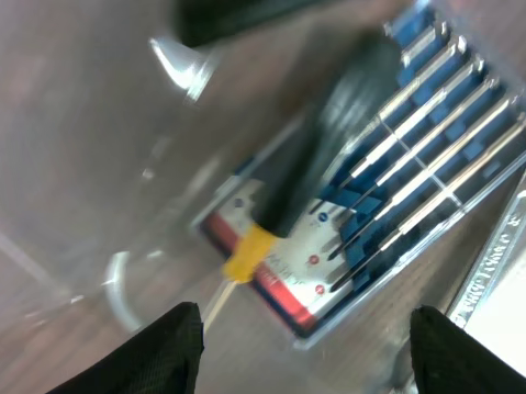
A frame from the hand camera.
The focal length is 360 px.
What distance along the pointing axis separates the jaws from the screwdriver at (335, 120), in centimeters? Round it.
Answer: Approximately 7 centimeters.
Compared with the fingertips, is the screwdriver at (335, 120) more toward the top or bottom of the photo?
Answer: The screwdriver at (335, 120) is nearer the top of the photo than the fingertips.
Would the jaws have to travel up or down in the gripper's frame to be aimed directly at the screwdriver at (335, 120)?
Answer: Go up.
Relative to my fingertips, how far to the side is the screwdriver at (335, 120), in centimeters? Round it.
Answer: 1 centimeter right, approximately.
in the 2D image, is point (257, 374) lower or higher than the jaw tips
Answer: Point (257, 374) is lower in the 2D image.
